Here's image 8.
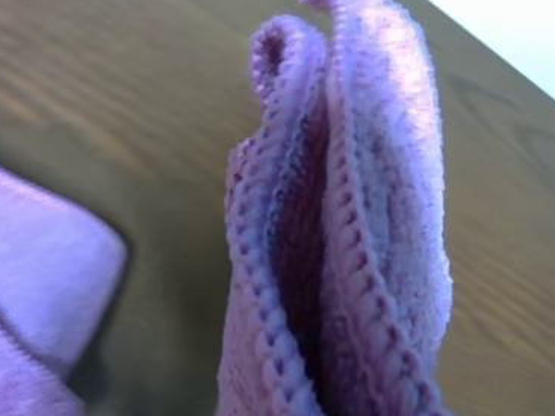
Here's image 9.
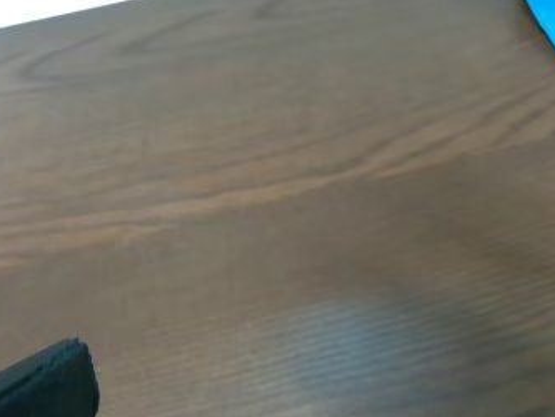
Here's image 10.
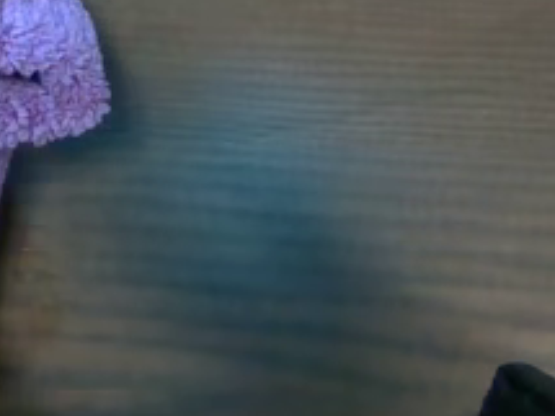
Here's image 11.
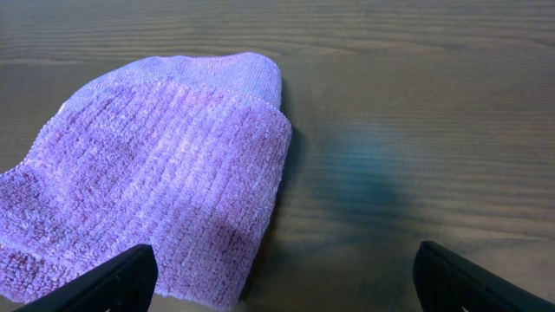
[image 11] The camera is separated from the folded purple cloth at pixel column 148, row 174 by 0.16 m.
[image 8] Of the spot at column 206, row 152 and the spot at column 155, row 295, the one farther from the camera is the spot at column 206, row 152.
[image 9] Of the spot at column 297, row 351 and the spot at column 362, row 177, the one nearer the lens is the spot at column 297, row 351.
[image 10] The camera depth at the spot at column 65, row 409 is 0.19 m.
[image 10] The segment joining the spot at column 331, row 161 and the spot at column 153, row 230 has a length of 0.05 m.
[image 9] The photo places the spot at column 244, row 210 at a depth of 0.39 m.
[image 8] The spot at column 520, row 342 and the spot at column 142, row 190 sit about 0.30 m from each other.
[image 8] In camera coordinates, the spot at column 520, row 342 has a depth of 0.36 m.
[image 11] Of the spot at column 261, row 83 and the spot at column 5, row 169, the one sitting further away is the spot at column 5, row 169.
